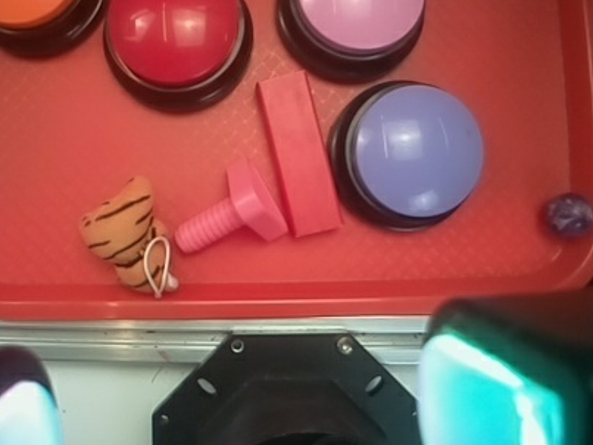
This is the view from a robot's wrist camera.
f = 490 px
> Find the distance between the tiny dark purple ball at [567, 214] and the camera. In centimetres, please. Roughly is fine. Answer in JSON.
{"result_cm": 27}
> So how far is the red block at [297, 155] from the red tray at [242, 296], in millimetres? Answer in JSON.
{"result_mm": 89}
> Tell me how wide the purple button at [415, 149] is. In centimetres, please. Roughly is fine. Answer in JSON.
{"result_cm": 8}
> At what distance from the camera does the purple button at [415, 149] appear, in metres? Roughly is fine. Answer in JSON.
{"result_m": 0.26}
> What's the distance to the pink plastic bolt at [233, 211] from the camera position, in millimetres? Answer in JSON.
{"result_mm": 282}
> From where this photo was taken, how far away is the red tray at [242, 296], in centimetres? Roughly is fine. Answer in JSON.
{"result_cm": 28}
